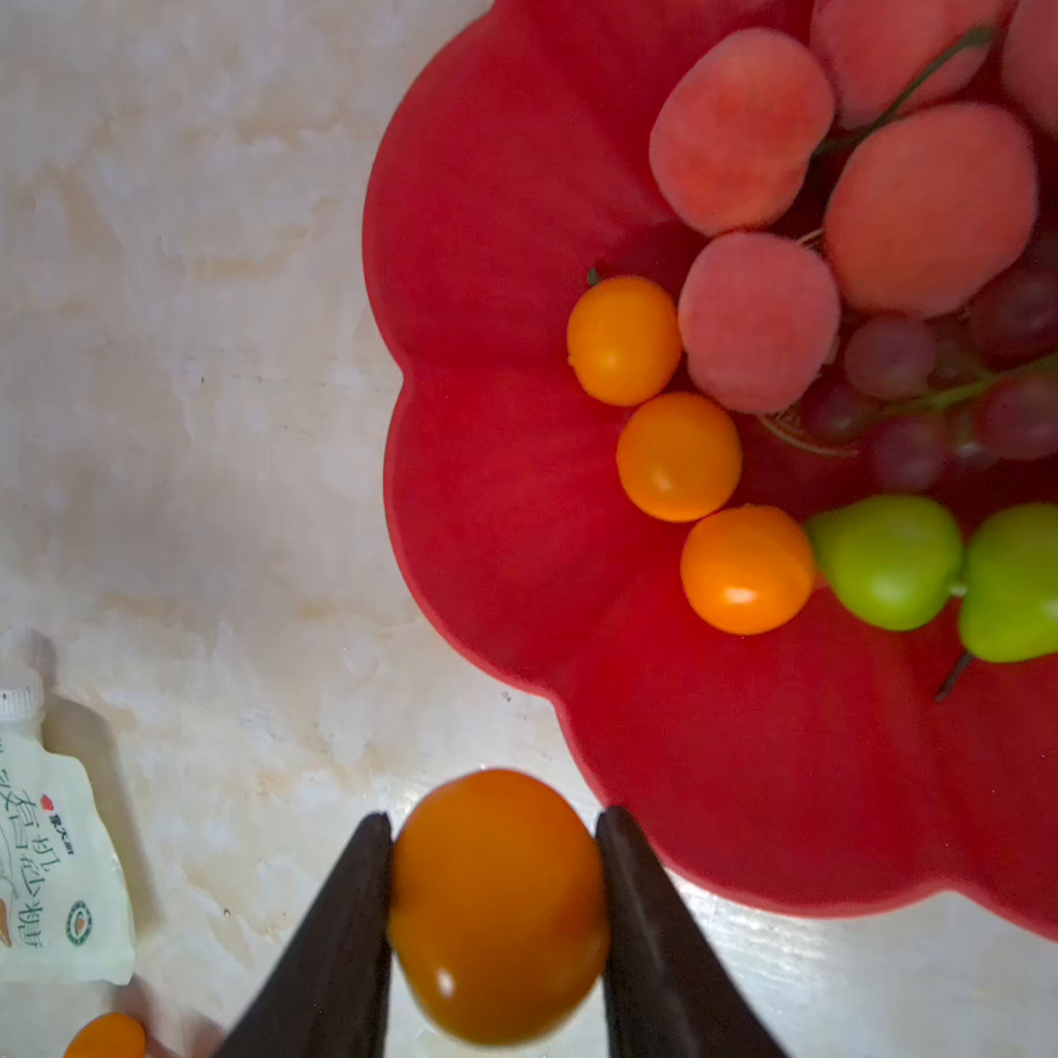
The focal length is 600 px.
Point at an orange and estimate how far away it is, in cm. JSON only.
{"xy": [498, 897], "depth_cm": 7.7}
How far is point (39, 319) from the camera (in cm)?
28.5
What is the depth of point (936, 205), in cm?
12.3
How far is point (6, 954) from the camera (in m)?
0.306
